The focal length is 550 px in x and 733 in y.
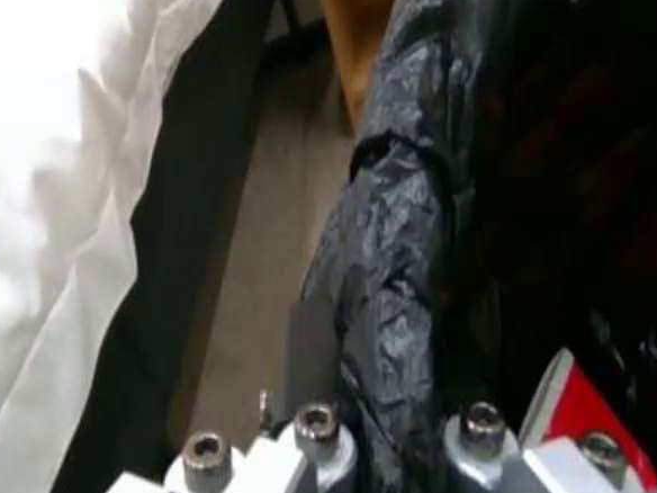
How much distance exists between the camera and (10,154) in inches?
10.18

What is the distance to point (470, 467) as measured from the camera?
0.093 meters

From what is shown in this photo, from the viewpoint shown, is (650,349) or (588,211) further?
(650,349)

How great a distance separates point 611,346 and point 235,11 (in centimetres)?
68.0

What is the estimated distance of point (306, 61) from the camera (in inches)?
53.50

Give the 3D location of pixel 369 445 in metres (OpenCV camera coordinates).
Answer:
(0.007, 0.027, 0.097)

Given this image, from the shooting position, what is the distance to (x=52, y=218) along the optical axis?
275 mm

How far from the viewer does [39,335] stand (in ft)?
0.875

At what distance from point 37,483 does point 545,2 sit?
265 millimetres

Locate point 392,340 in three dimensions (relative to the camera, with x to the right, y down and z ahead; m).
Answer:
(0.012, 0.013, 0.101)

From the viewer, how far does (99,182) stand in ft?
1.042

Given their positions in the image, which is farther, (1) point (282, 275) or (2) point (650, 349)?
(1) point (282, 275)

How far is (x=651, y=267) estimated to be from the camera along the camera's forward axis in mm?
225

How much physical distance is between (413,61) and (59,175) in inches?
8.77

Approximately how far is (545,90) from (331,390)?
0.095 meters

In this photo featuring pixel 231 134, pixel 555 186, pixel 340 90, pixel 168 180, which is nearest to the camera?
pixel 555 186

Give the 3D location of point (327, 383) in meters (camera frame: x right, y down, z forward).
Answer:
(0.000, 0.020, 0.108)

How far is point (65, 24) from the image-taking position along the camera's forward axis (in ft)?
1.044

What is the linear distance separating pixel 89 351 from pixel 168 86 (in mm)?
309

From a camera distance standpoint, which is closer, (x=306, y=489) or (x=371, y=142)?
(x=306, y=489)

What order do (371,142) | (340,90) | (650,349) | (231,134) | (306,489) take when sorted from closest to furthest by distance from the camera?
(306,489)
(371,142)
(650,349)
(231,134)
(340,90)

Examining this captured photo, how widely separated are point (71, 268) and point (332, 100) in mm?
947

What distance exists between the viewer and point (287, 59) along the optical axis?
1399 mm
